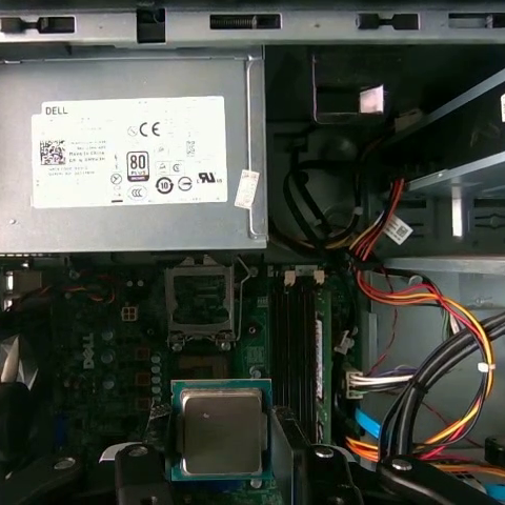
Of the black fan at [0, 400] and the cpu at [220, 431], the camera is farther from the black fan.
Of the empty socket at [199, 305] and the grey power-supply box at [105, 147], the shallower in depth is the grey power-supply box.
